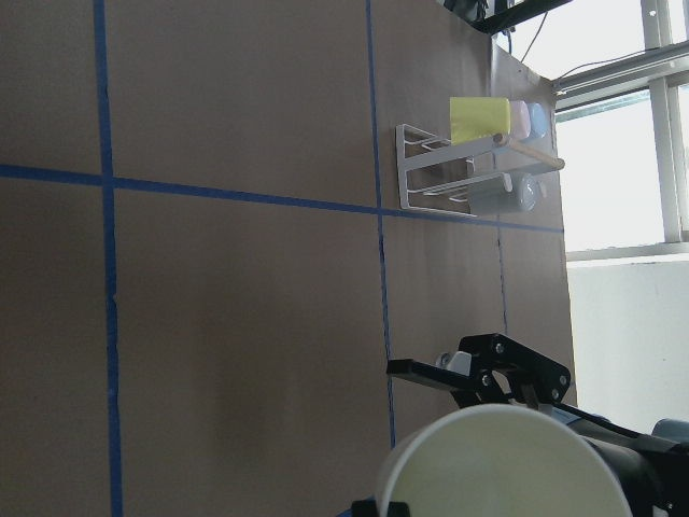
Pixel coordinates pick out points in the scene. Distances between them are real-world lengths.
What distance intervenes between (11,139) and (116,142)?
3.31 inches

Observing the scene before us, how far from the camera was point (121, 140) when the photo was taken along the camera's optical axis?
0.456 meters

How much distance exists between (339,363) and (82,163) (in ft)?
1.244

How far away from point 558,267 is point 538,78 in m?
0.489

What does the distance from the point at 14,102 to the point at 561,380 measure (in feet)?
1.455

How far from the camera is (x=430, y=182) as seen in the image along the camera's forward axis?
847mm

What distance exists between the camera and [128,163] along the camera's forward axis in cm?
45.9

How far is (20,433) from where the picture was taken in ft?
1.249

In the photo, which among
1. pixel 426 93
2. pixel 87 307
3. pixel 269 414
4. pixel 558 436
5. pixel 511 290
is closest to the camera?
pixel 558 436

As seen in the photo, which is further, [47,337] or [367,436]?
[367,436]

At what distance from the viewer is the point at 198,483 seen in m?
0.489

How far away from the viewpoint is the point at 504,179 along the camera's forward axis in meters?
0.692

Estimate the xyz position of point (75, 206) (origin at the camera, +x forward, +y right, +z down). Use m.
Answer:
(0.422, -0.227, -0.047)

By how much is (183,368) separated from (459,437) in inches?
12.99

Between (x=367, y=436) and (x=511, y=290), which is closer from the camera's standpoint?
(x=367, y=436)

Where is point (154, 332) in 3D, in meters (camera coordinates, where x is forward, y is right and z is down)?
(0.466, -0.177, 0.066)

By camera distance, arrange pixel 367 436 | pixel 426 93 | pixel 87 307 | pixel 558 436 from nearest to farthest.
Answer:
pixel 558 436 → pixel 87 307 → pixel 367 436 → pixel 426 93

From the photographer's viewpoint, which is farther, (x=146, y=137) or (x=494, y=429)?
(x=146, y=137)

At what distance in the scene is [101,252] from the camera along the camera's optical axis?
0.436m

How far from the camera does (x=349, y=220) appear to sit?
68.5 cm

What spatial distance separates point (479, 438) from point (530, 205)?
0.587m

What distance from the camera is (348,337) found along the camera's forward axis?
667 mm

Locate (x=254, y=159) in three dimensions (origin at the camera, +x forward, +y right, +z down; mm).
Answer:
(569, -103, -115)
